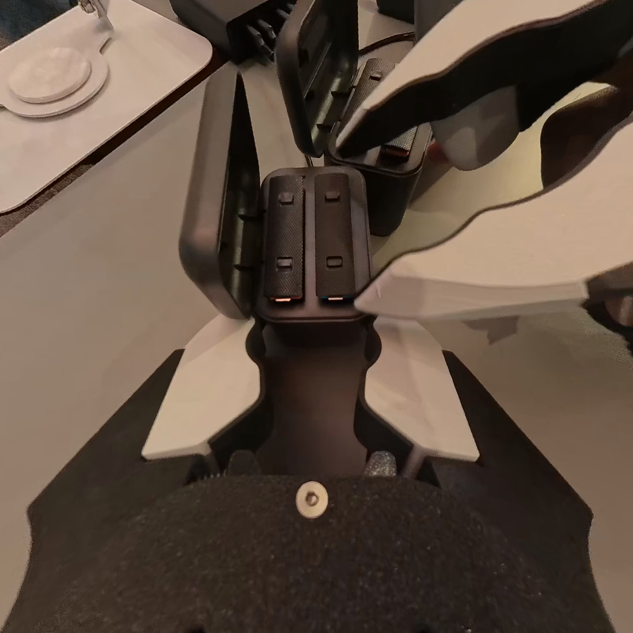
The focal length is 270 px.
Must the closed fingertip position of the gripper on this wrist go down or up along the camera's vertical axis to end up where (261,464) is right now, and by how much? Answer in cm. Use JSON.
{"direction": "down", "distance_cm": 8.1}

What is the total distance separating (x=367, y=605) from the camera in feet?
0.125

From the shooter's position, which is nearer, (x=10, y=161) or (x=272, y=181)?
(x=272, y=181)

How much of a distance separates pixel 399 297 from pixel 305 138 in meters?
0.091

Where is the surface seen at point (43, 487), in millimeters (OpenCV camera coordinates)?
(-133, 83, 129)

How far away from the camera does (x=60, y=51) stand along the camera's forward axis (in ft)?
0.726

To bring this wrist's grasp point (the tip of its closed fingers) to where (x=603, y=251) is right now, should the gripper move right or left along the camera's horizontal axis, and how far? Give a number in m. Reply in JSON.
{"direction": "right", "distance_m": 0.057}

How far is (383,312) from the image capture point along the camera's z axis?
0.282 ft

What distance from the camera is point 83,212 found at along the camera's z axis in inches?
7.17

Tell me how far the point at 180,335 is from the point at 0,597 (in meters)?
0.132

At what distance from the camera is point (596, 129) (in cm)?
9.2

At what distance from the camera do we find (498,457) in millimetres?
61

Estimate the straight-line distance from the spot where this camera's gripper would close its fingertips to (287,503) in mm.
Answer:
105

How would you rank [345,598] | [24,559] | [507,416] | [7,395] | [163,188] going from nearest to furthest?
[345,598]
[507,416]
[24,559]
[7,395]
[163,188]

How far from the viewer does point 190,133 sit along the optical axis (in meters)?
0.202

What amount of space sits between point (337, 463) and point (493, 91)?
157 millimetres

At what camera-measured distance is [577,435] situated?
0.418 ft

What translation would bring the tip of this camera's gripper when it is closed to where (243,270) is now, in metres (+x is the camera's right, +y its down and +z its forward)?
(-0.026, -0.008, -0.044)

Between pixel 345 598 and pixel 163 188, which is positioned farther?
pixel 163 188

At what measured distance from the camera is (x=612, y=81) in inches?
3.26

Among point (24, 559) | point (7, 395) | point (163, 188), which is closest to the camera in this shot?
point (24, 559)

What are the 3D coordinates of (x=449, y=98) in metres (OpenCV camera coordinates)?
(0.043, -0.071, 0.086)

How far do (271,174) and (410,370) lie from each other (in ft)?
0.339

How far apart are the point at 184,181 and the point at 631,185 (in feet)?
0.712

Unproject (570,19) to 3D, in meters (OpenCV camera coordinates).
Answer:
(0.062, -0.072, 0.064)

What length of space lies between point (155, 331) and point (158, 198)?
0.097 meters

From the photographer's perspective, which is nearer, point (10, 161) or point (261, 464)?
point (261, 464)
